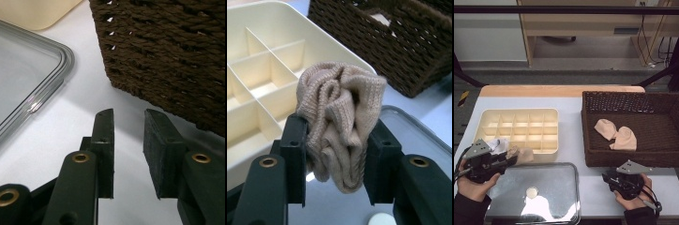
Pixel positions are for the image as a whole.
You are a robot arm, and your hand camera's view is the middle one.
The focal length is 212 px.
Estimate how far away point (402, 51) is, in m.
0.298
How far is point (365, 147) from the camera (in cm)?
8.5
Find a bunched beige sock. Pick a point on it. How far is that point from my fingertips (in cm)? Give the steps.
Where the fingertips would meet: at (327, 131), depth ≈ 11.4 cm
Bunched beige sock: at (340, 122), depth ≈ 8.4 cm
Ahead = object depth - fingertip depth = 8.4 - 11.4 = -3.0 cm
Right of the fingertips ≈ 0.2 cm
Down from the fingertips ≈ -0.5 cm
Straight-line distance = √(ahead² + right² + down²) = √((-3.0)² + 0.2² + (-0.5)²) = 3.0 cm
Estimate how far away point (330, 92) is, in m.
0.090
